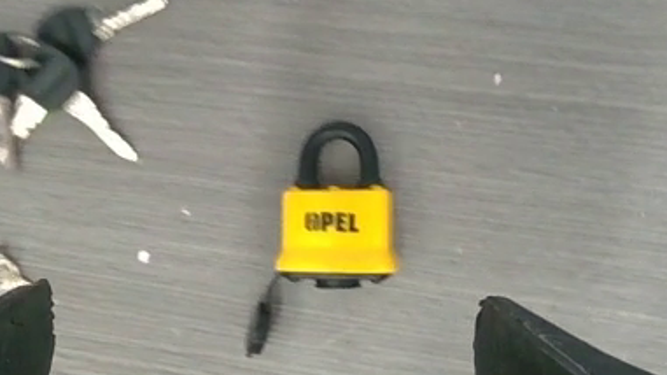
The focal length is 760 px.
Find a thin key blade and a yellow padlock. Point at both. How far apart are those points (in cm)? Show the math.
Thin key blade: at (83, 109), depth: about 33.9 cm
Yellow padlock: at (335, 254), depth: about 30.4 cm
Difference across the image: about 12.7 cm
Depth difference = 33.9 - 30.4 = 3.5 cm
Total distance = sqrt(difference across the image^2 + depth difference^2) = sqrt(12.7^2 + 3.5^2) = 13.2 cm
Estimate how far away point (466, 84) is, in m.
0.318
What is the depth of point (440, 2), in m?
0.316
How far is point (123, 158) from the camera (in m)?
0.347
